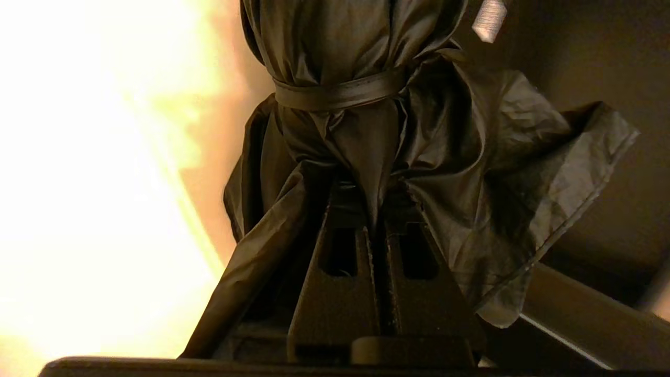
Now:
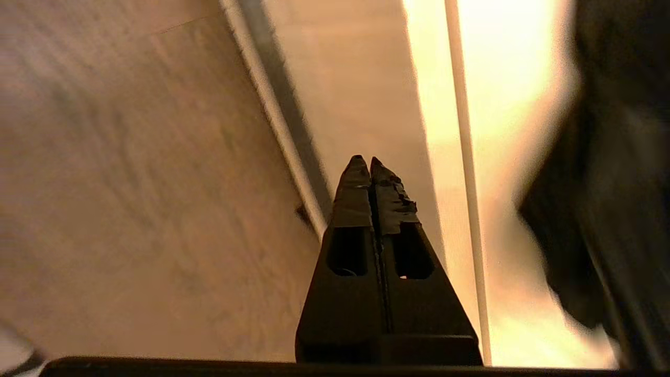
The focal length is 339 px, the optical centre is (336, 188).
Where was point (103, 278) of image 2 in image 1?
out of view
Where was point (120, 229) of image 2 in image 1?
out of view
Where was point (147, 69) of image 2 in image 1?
out of view
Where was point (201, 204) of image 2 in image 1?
out of view
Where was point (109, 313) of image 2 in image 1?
out of view
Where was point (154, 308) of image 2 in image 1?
out of view
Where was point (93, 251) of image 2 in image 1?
out of view
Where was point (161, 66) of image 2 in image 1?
out of view
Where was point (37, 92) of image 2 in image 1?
out of view
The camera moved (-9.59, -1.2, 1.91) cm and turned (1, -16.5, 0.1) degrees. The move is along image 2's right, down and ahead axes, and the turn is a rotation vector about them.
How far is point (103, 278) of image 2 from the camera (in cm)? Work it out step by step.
Match in image 1: out of view, so can't triangulate
Estimated depth ≈ 50.3 cm
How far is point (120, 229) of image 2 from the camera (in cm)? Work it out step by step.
Match in image 1: out of view, so can't triangulate
Estimated depth ≈ 49.3 cm
